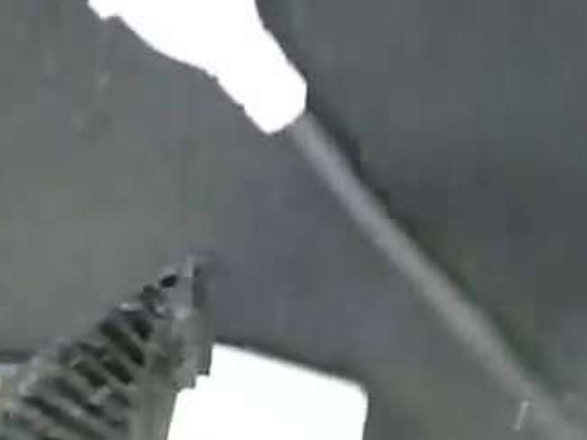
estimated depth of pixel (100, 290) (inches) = 7
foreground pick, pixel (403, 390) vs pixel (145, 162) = pixel (145, 162)
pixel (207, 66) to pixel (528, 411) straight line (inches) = 4
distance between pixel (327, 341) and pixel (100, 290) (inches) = 2
